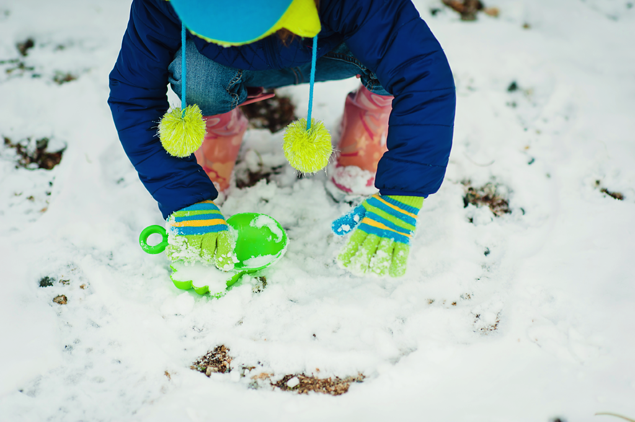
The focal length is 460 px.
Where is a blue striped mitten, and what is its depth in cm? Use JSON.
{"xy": [378, 235], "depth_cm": 56.5}
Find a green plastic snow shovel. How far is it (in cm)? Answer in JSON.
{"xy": [247, 251], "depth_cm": 61.9}
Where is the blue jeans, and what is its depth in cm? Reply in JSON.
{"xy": [236, 82], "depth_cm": 66.8}
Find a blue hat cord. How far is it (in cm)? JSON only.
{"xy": [308, 134], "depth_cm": 58.2}
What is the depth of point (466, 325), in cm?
58.8
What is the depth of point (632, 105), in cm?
83.9
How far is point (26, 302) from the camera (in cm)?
60.4
